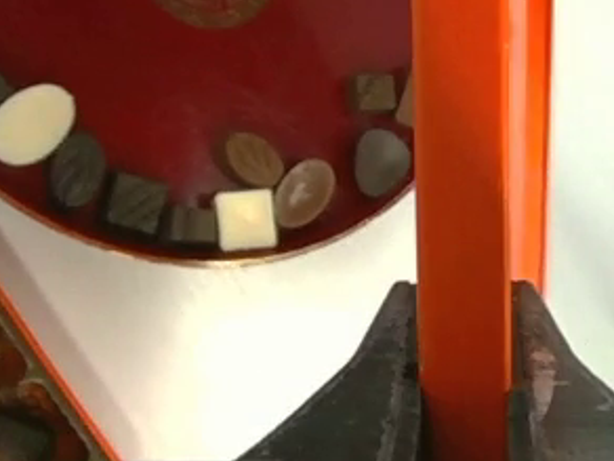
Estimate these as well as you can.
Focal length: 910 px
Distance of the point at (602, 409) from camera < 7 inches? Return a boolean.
true
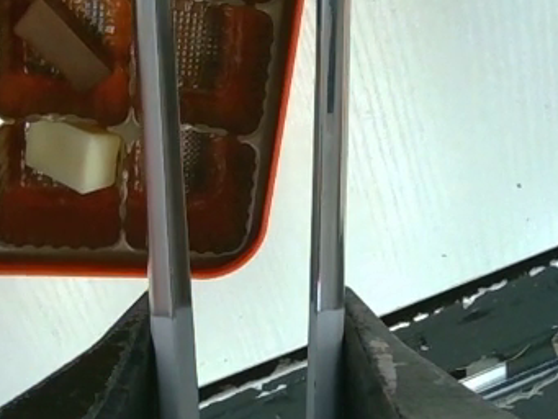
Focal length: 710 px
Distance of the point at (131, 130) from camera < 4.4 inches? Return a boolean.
false
